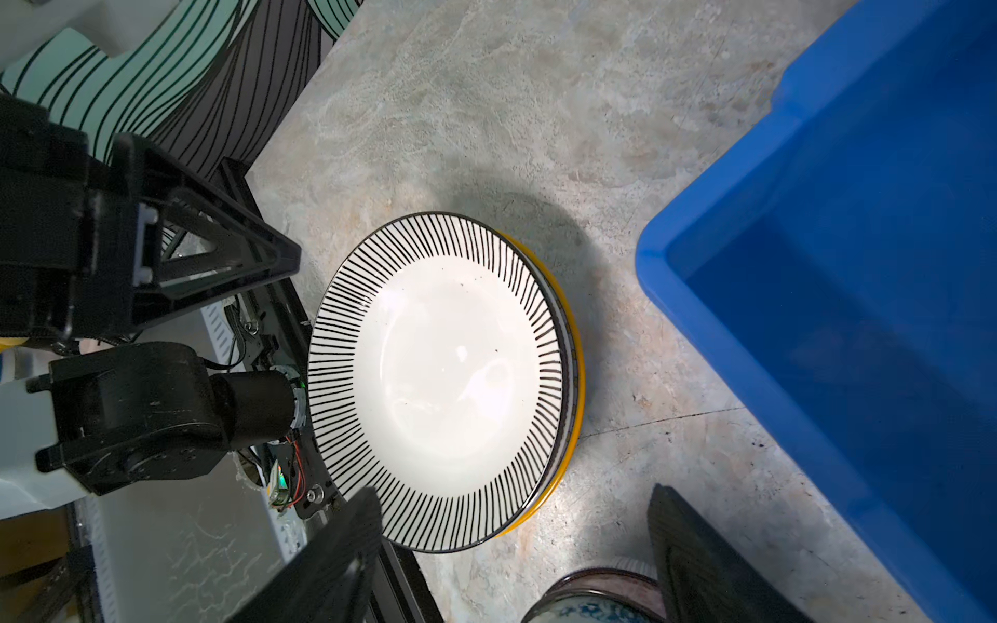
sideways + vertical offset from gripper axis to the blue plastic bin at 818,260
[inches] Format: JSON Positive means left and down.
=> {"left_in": -6.5, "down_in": -0.9}
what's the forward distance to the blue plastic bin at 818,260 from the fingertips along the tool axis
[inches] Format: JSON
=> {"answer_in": 4.5}
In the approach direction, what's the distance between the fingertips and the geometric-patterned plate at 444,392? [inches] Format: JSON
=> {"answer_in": 6.0}
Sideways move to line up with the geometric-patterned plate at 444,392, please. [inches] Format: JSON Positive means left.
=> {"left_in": 1.9}
